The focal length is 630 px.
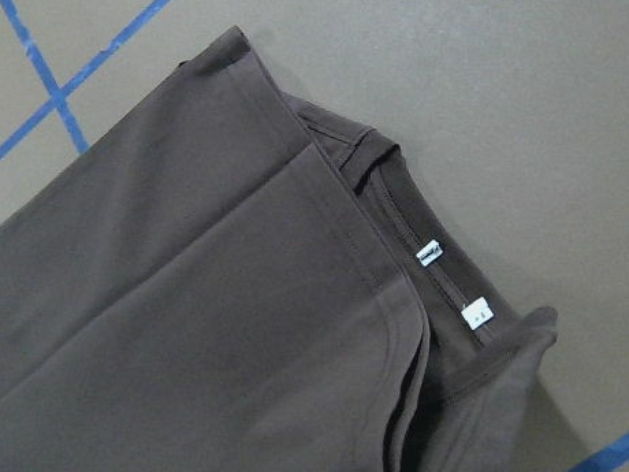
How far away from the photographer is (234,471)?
1.146ft

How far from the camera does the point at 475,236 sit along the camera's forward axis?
0.330 m

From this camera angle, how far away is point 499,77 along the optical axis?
0.344 metres

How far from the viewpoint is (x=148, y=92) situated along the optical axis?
44.2 centimetres

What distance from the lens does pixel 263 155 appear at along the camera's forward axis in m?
0.392

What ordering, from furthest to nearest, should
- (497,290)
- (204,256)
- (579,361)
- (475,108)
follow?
(204,256)
(475,108)
(497,290)
(579,361)

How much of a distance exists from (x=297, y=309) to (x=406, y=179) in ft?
0.313

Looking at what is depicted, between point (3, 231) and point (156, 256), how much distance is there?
135mm

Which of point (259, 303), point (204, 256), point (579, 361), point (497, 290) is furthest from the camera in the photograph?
point (204, 256)

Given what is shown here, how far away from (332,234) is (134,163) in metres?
0.156

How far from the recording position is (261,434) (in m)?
0.349

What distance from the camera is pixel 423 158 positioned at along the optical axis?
1.152 ft

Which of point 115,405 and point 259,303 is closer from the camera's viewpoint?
point 259,303

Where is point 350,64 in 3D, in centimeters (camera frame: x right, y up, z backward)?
(2.2, 10.2, -38.2)

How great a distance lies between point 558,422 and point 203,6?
1.121ft

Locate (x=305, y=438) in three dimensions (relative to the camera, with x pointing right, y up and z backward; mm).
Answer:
(-5, -107, -332)

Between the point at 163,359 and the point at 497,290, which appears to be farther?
the point at 163,359

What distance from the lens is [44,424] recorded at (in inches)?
16.31

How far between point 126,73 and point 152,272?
14.9cm

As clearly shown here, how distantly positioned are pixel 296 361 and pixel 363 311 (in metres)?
0.048

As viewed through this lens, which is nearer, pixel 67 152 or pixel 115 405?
pixel 115 405

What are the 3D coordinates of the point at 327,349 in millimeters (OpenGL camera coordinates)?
(7, -63, -347)

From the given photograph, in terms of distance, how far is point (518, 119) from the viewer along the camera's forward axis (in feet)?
1.099
